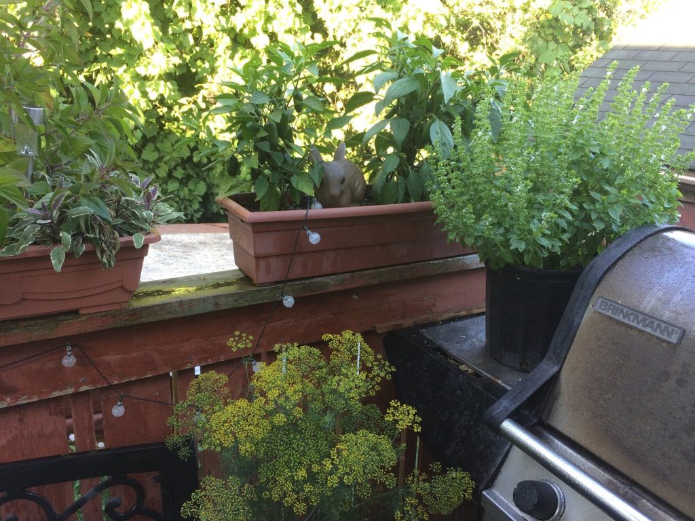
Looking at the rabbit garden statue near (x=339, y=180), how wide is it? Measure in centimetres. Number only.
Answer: 11.5
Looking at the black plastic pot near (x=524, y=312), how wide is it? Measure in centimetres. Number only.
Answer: 20.5
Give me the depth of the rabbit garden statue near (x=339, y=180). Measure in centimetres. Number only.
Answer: 172.9
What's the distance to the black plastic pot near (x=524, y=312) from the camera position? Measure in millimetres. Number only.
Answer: 1536
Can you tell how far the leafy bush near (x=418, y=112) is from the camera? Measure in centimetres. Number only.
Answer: 176.9
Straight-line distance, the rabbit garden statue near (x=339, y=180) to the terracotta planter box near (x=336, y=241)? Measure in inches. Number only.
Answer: 5.4
